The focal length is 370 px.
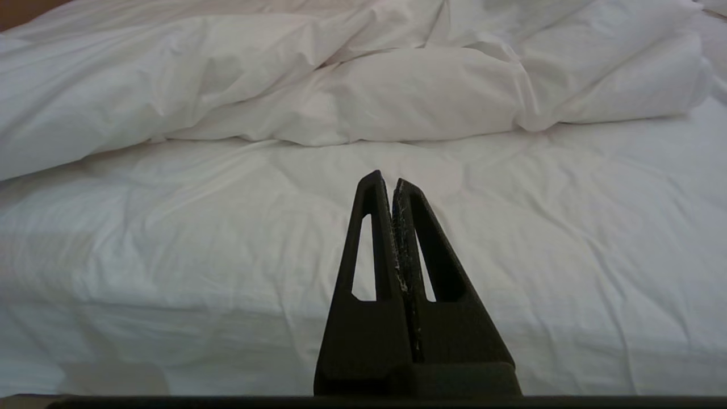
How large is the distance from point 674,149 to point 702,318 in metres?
0.31

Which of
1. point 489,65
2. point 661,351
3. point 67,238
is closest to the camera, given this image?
point 661,351

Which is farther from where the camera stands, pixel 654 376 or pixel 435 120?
pixel 435 120

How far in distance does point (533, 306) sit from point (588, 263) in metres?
0.09

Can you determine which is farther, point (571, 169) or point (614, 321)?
point (571, 169)

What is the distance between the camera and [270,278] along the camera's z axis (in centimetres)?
41.4

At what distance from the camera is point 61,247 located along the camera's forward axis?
1.449 ft

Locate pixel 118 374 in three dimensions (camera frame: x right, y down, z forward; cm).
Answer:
(-33.2, 22.5, 49.3)

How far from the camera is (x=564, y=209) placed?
18.33 inches

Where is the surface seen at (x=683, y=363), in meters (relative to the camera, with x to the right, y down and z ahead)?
(0.319, 0.156, 0.366)

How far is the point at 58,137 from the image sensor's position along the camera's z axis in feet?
1.45

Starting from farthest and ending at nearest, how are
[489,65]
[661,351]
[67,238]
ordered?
[489,65], [67,238], [661,351]

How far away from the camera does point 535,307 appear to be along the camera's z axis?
1.257 ft

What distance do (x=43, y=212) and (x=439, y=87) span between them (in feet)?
1.83

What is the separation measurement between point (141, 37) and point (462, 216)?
485mm

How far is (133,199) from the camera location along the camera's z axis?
1.592 ft

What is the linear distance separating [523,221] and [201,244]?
389 mm

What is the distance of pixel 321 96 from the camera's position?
1.860ft

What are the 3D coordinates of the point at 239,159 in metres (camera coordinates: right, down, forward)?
(-0.186, -0.070, 0.547)

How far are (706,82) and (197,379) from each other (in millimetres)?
885

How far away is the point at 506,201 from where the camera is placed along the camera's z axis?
47.9 centimetres

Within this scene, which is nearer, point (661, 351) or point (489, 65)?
point (661, 351)

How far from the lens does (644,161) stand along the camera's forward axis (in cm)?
54.2
